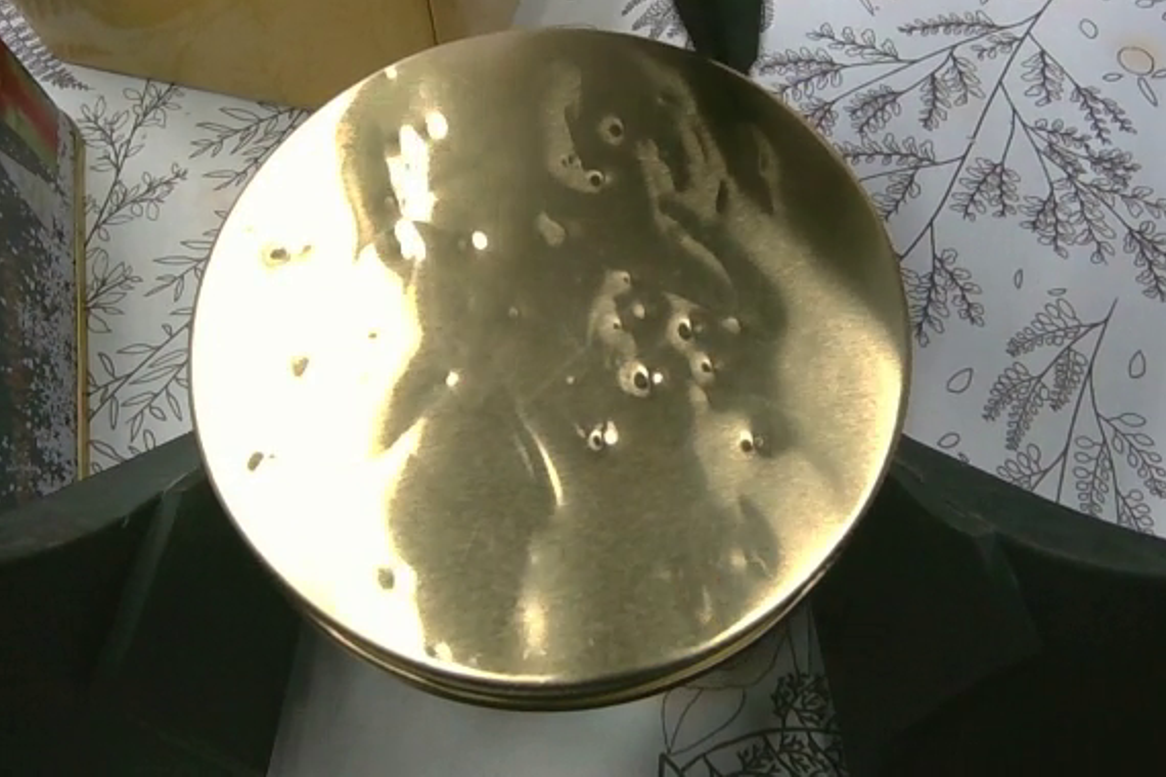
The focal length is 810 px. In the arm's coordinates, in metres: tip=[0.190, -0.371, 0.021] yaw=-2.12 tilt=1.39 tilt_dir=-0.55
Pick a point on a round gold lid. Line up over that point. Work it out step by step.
Round gold lid: at (541, 358)
Where the gripper would land: (557, 390)
Gap right in the image ≈ -0.003 m
Gap up in the image ≈ -0.020 m (measured parallel to the ground, though from here the point appears above the landing spot)
Image right, in the arm's axes = (cos(yaw), sin(yaw)) = (cos(-2.12), sin(-2.12)) = (-0.522, -0.853)
Image up, in the arm's axes = (-sin(yaw), cos(yaw)) = (0.853, -0.522)
Move = gap right × image right + gap up × image up = -0.003 × (-0.522, -0.853) + (-0.020) × (0.853, -0.522) = (-0.015, 0.013) m
Goal = tip + move = (0.190, -0.371) + (-0.015, 0.013) = (0.175, -0.358) m
Distance to move = √((-0.015)² + 0.013²) = 0.01985 m
Lined up to begin with (within 0.02 m)? 0.01985 < 0.02, so yes
